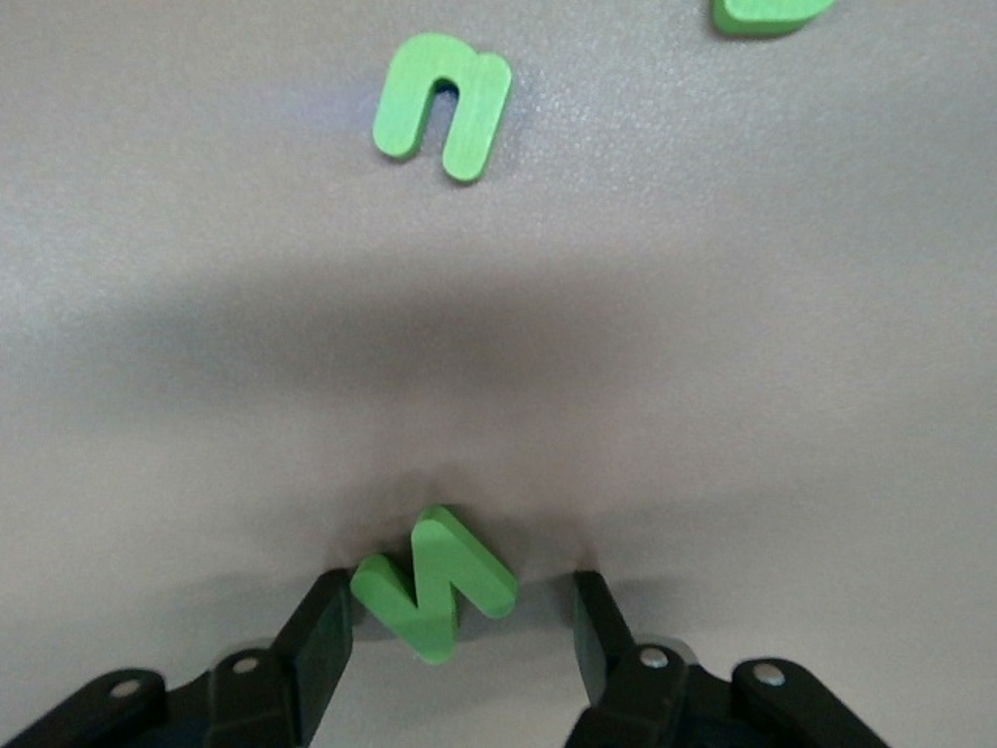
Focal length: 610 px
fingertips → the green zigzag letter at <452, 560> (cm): 2.8
